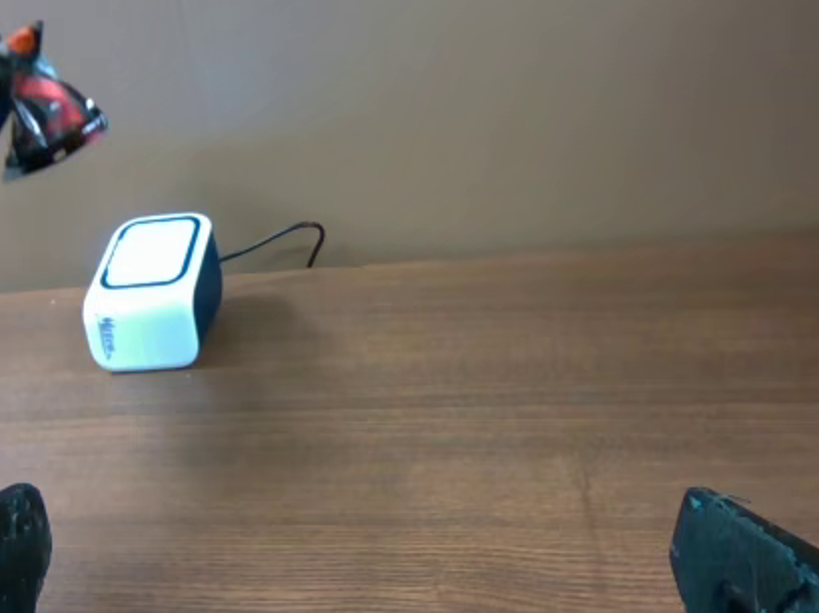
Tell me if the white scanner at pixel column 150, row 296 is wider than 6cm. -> Yes
